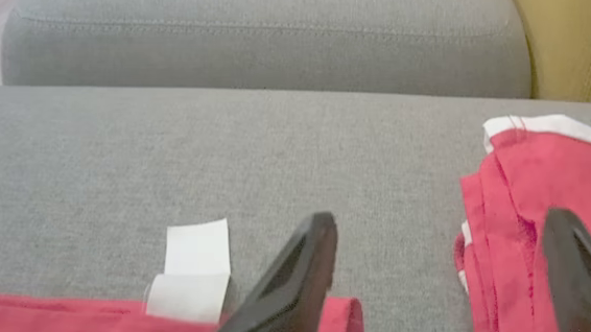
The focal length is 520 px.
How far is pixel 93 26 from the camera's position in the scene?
0.56 m

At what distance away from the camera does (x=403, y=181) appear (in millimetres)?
267

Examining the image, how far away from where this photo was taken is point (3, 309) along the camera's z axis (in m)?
0.22

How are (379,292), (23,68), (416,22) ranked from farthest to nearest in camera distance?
(23,68), (416,22), (379,292)

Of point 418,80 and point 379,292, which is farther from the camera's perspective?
point 418,80

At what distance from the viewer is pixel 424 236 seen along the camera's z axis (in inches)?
9.15

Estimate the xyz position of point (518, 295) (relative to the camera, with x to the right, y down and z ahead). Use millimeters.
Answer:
(74, 44, 160)

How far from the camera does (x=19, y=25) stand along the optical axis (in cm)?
58.5

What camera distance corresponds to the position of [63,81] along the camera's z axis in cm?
57.6

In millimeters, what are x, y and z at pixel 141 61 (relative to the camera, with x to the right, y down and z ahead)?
(-144, -101, 557)

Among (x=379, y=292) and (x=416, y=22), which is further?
(x=416, y=22)

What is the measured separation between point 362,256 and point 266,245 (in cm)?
4.2

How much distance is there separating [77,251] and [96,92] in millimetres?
176

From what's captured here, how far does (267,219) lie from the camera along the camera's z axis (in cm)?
25.0

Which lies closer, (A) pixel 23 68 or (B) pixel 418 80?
(B) pixel 418 80

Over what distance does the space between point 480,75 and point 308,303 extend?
0.49 meters

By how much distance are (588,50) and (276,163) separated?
1.139 ft

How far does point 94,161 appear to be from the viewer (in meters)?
0.30

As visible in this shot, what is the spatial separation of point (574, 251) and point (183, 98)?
31.9 centimetres

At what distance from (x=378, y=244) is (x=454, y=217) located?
0.04 metres

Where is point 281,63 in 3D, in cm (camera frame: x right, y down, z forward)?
(-1.2, -10.2, 53.6)

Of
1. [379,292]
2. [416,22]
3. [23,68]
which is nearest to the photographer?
[379,292]

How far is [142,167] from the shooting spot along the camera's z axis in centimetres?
29.2
